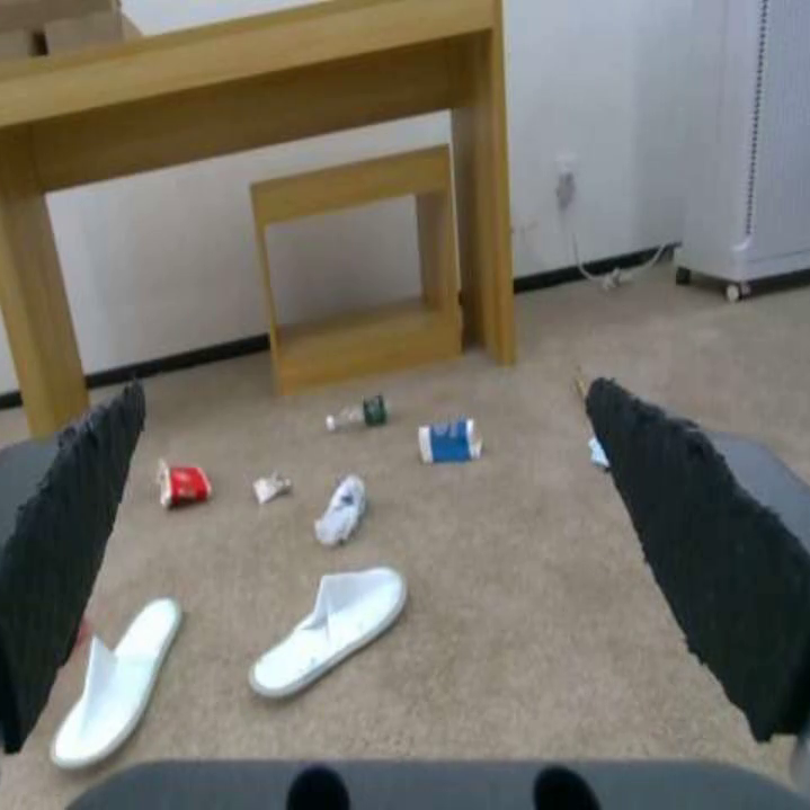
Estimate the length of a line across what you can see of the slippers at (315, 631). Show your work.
Actual span ≈ 25.0 cm
Edge pixels: (249, 678), (399, 572)
Span in the image = √((399 − 249)² + (678 − 572)²) = 184 px
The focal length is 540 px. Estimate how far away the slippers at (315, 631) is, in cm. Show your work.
Distance = focal length × actual span ÷ span in the image = 540 × 25.0 ÷ 184 = 73.4 cm
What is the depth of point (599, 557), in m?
0.829
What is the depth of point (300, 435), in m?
1.379
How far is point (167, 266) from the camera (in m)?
2.000
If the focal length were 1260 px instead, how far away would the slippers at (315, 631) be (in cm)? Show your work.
Distance = focal length × actual span ÷ span in the image = 1260 × 25.0 ÷ 184 = 171.2 cm
